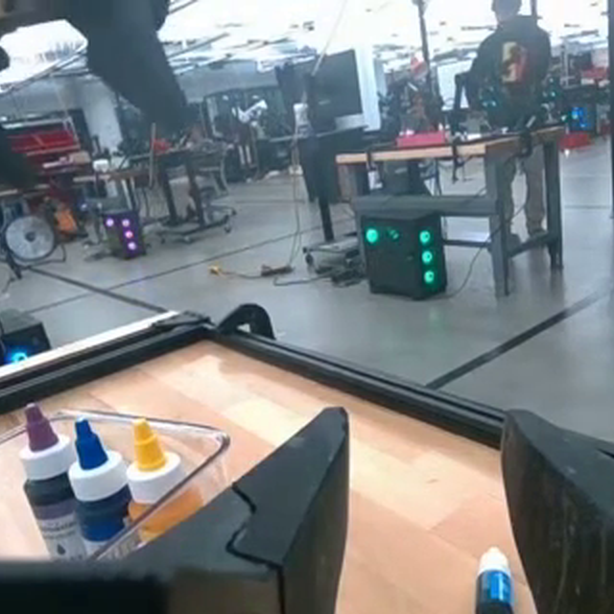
**Question:** The blue bottle near x=98, y=472 is not as close as the small bottle near x=494, y=586 to which side edge of the photo, right or left?
**Answer:** right

**Question:** Suppose the gripper picks items starting from the bottom of the frame and working up. Which of the blue bottle near x=98, y=472 or the small bottle near x=494, y=586 does it pick second?
**Answer:** the blue bottle

**Question:** Which side of the frame, right or left, would you cut away to lose the blue bottle near x=98, y=472 while keeping the small bottle near x=494, y=586?
**Answer:** left

